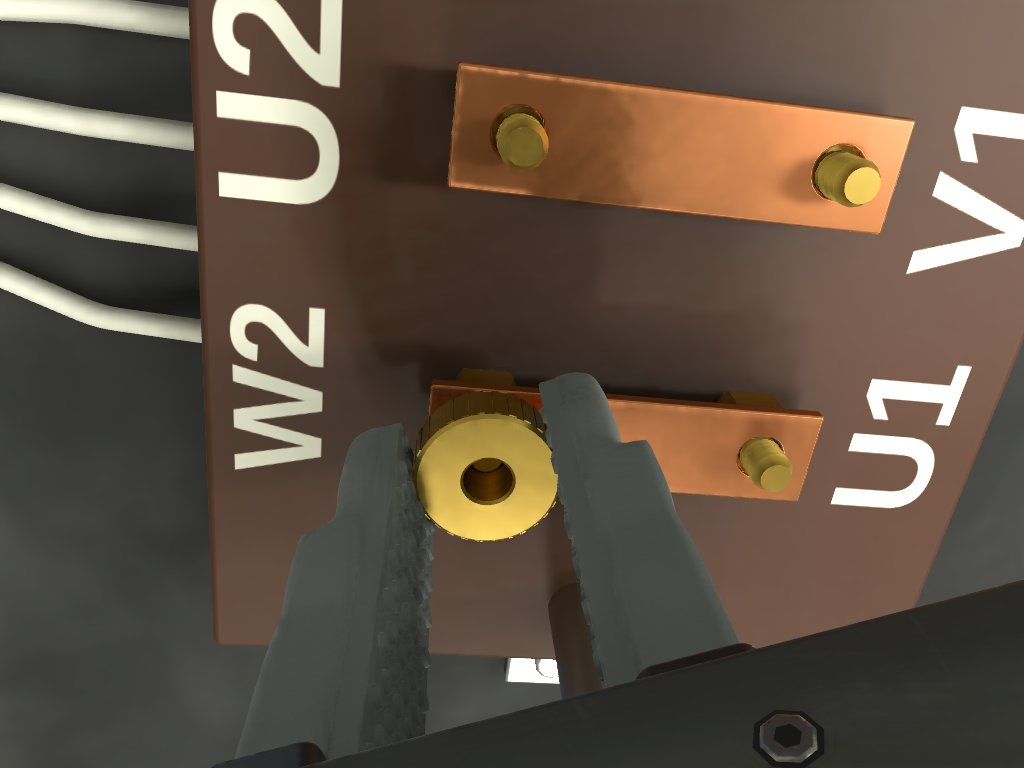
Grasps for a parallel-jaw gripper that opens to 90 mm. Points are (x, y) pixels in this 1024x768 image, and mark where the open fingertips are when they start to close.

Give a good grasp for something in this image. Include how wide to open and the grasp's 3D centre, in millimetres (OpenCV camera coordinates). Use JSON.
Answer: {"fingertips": [[646, 262], [696, 12]], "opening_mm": 43, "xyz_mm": [28, -43, 145]}

